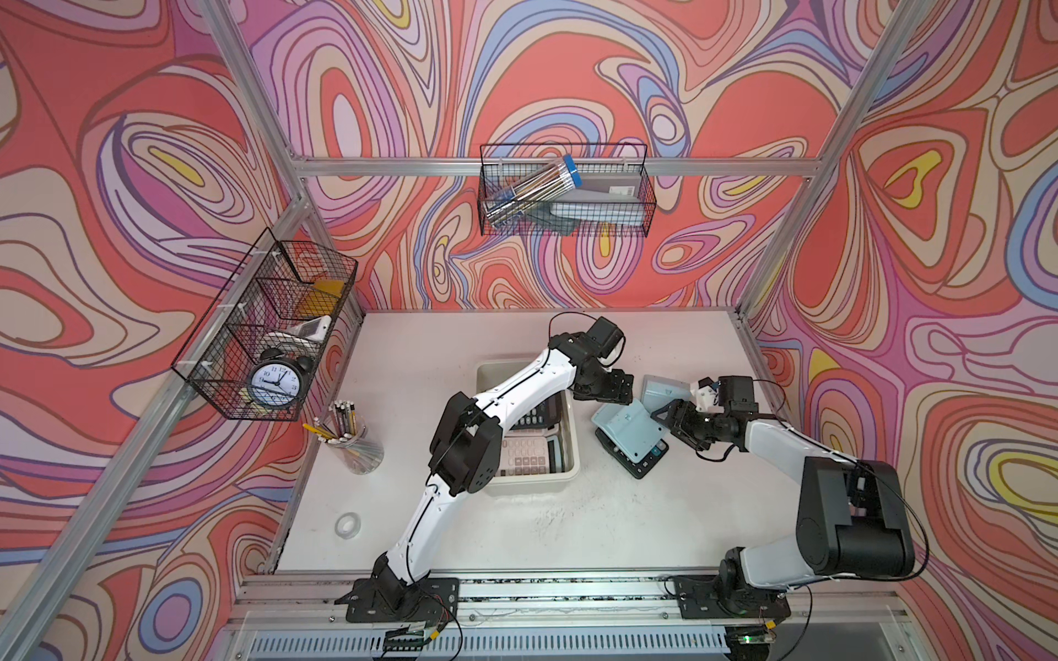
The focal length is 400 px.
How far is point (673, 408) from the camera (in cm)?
85.0
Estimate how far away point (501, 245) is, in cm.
110.2
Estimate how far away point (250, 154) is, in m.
0.80
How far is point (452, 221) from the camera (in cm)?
104.3
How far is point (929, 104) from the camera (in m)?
0.68
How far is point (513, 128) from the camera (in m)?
0.88
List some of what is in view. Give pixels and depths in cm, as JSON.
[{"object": "clear pen cup", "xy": [341, 426], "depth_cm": 84.3}, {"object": "white device in basket", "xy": [314, 328], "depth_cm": 74.3}, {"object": "clear tube of pencils", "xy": [561, 175], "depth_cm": 79.2}, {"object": "yellow item in basket", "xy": [322, 299], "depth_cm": 79.3}, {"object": "grey white box in basket", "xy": [612, 198], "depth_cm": 90.0}, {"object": "aluminium base rail", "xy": [647, 613], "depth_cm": 74.0}]
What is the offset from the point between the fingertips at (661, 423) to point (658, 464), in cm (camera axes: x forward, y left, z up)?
-0.7, 0.9, -9.0
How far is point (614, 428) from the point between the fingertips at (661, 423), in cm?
11.5
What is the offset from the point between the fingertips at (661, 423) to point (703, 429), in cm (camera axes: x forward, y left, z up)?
-12.5, -4.5, 1.2
